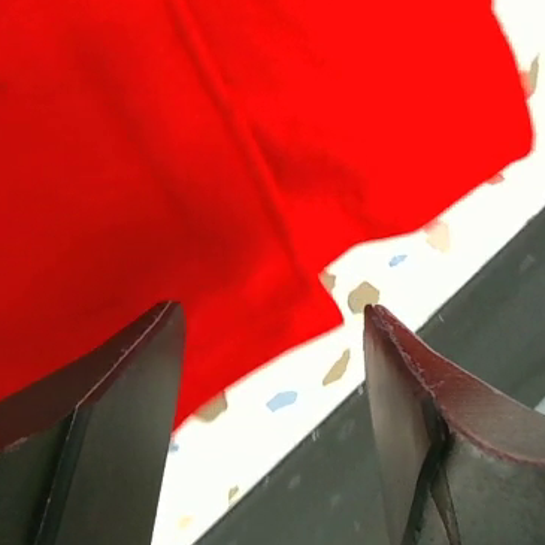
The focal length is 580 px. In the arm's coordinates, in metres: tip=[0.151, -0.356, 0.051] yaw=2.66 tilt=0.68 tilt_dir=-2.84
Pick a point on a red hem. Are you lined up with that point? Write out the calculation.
Red hem: pixel (162, 81)
Spot straight below the gripper: (218, 261)
Gap right in the image ~ -0.013 m
Gap up in the image ~ 0.054 m
Image right, in the arm's axes = (cos(yaw), sin(yaw)) = (cos(2.66), sin(2.66)) = (-0.886, 0.463)
Image up, in the arm's axes = (-sin(yaw), cos(yaw)) = (-0.463, -0.886)
Move = gap right * image right + gap up * image up = -0.013 * (-0.886, 0.463) + 0.054 * (-0.463, -0.886) = (-0.013, -0.054) m
New position = tip + move = (0.151, -0.356) + (-0.013, -0.054) = (0.138, -0.410) m
Distance to move = sqrt((-0.013)**2 + (-0.054)**2) = 0.056 m
Lined up (within 0.02 m)? 0.056 >= 0.02, so no
